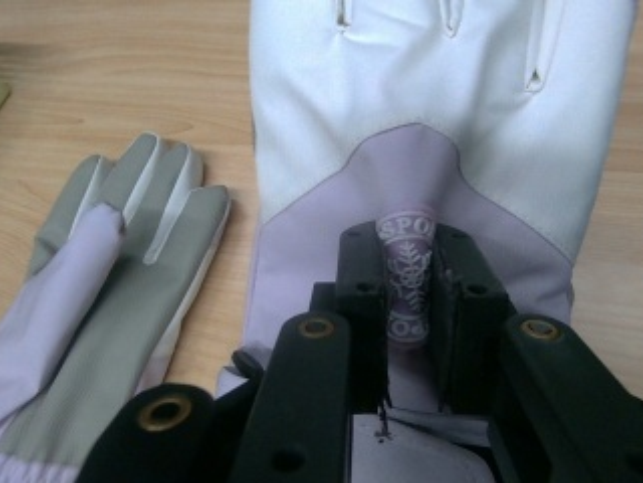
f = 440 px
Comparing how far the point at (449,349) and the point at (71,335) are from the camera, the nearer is the point at (449,349).
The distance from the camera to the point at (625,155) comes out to 8.7 inches.
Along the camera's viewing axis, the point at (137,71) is 14.2 inches out.
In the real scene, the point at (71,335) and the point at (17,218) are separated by 5.8 inches, point to point.
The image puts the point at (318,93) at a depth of 3.9 inches.
